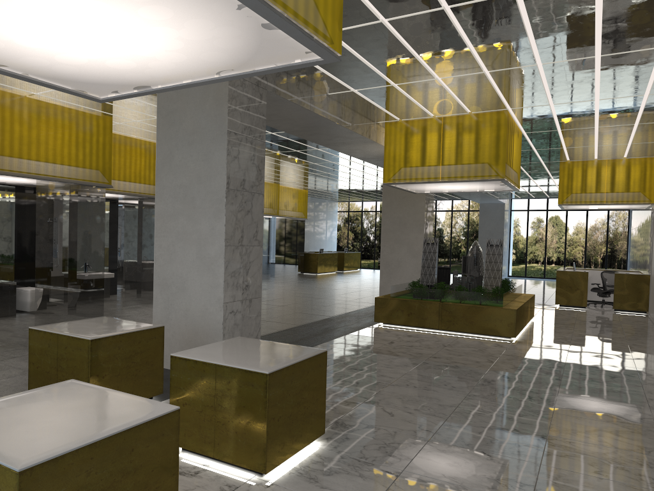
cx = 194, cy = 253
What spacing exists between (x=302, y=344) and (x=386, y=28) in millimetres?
7189

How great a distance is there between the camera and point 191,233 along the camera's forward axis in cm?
993

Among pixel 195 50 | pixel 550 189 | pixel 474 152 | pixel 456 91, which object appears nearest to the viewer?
pixel 195 50

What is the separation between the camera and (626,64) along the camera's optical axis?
10.1 metres

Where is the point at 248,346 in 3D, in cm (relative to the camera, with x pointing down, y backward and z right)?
(116, -683, 67)

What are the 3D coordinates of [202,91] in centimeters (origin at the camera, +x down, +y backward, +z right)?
(-290, -975, 15)

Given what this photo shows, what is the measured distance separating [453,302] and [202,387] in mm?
11645

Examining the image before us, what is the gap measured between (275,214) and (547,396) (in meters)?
25.4

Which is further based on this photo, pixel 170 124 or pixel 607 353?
pixel 607 353

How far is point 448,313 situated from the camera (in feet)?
49.2

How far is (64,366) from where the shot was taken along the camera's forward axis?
7416mm

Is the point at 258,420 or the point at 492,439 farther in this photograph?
the point at 492,439

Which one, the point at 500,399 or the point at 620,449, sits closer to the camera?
the point at 620,449

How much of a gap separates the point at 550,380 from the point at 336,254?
31.7 metres

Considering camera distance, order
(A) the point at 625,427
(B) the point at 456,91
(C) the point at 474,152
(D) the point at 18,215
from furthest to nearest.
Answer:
1. (D) the point at 18,215
2. (C) the point at 474,152
3. (B) the point at 456,91
4. (A) the point at 625,427

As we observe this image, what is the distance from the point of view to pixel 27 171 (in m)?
13.5

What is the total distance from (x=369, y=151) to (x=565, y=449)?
1225cm

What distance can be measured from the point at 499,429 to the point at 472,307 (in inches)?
316

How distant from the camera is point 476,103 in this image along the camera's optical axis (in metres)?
13.2

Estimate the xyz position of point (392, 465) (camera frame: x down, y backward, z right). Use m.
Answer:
(2.38, -6.14, 2.22)

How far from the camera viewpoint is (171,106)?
33.4ft

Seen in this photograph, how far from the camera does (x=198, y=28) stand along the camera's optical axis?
4.27 metres

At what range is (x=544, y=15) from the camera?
26.4 feet
